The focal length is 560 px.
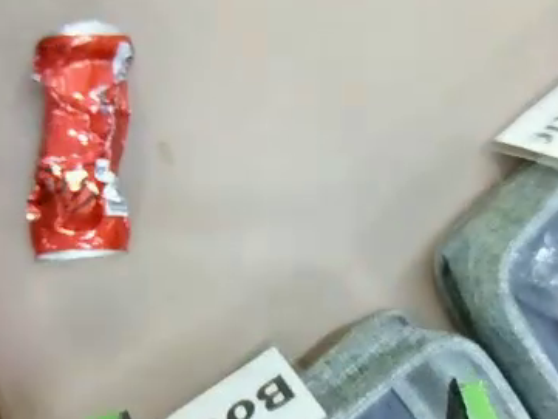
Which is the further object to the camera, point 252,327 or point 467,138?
point 467,138

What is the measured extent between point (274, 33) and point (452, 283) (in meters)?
0.194

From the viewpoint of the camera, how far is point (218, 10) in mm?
336

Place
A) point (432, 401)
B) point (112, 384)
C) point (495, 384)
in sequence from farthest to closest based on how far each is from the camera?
point (432, 401), point (112, 384), point (495, 384)

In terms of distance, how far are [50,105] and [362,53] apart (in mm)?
197

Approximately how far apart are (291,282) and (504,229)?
13.0 cm

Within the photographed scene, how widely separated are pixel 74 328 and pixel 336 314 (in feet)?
0.521

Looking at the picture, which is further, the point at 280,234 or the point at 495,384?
the point at 280,234

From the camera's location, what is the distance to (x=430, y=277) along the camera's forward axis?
0.358 m

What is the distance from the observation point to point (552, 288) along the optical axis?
0.348m

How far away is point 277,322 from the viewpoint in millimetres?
334

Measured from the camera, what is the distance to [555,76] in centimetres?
39.1

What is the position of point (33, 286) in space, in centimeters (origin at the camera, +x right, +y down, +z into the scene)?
(-14.3, 4.3, 30.3)

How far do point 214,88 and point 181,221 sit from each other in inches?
3.25

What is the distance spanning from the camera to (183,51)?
33.0 centimetres

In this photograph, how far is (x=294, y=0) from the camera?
34.7cm

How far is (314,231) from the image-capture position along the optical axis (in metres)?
0.342

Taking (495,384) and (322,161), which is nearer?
(495,384)

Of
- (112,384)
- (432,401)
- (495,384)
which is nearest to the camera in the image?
(495,384)

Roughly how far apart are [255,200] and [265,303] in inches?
2.45

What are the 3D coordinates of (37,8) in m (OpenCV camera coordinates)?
(-0.148, -0.128, 0.312)

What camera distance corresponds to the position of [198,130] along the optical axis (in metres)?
0.329

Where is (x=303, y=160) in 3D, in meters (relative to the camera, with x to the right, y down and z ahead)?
(0.015, -0.030, 0.342)
